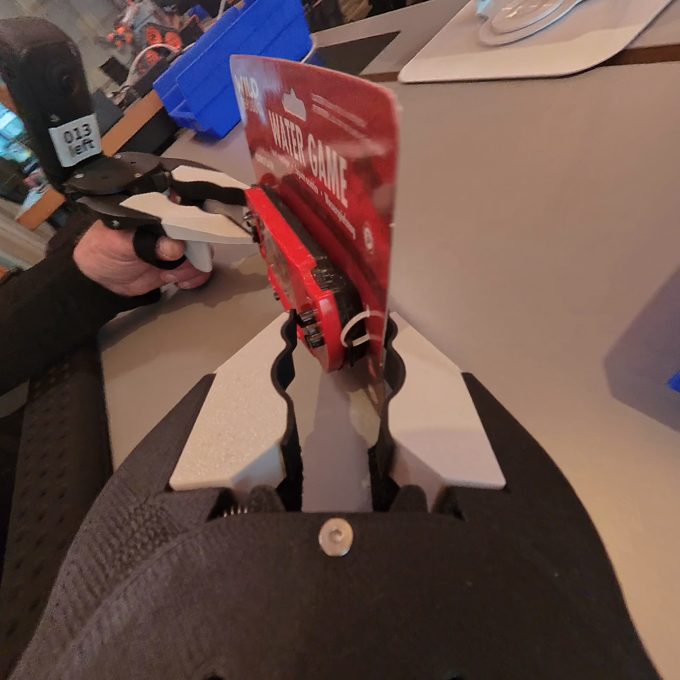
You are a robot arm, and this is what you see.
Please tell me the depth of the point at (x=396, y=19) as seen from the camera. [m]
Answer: 0.448
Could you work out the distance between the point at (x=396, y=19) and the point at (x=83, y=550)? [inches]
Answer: 26.9
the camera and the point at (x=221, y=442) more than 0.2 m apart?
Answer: No.
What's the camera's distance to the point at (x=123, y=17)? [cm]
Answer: 71.0
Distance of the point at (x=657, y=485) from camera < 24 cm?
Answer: Yes.
